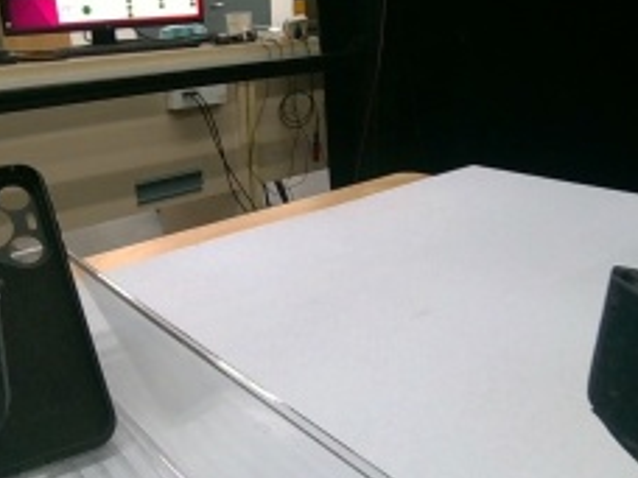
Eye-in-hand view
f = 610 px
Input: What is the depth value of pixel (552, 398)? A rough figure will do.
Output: 0.32 m.
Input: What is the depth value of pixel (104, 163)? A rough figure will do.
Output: 1.53 m.
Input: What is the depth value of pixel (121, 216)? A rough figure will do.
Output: 1.61 m.
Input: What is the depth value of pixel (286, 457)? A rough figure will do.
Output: 0.18 m.
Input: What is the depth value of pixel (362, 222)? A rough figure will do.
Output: 0.58 m.
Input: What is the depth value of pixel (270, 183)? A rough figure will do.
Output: 1.94 m.
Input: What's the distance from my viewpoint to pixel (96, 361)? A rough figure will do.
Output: 0.28 m.
